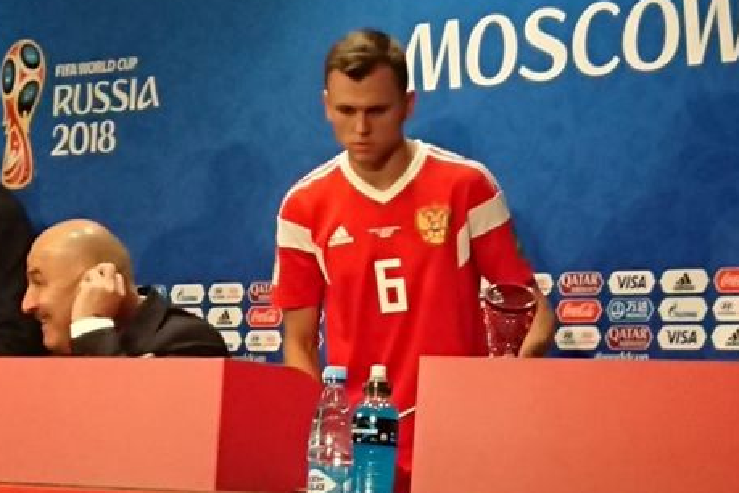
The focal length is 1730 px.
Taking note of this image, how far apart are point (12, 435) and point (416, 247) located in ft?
4.77

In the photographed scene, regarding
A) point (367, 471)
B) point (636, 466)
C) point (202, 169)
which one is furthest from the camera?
point (202, 169)

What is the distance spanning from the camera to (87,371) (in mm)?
2023

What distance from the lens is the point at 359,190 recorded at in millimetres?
3489

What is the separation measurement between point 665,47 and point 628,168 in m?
0.26

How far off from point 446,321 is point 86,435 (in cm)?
144

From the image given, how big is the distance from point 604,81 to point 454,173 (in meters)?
0.47

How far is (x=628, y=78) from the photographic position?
3672 millimetres

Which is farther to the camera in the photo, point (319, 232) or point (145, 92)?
point (145, 92)

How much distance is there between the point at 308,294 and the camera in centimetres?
353

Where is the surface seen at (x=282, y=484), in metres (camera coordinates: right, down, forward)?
(-0.10, 0.28, 2.01)

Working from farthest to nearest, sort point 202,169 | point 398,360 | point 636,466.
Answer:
1. point 202,169
2. point 398,360
3. point 636,466

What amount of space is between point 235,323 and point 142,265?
1.17 ft

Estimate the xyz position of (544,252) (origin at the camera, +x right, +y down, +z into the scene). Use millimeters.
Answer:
(376, 12, 3728)

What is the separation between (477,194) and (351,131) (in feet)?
0.91

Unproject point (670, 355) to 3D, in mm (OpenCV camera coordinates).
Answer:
(610, 221, 3538)

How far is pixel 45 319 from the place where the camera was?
10.0ft

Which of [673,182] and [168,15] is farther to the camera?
[168,15]

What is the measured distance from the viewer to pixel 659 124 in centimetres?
361

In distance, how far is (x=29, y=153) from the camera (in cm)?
458

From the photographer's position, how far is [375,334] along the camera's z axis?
340cm

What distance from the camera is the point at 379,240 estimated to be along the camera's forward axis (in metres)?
3.42

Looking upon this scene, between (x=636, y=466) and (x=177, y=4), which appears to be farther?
(x=177, y=4)
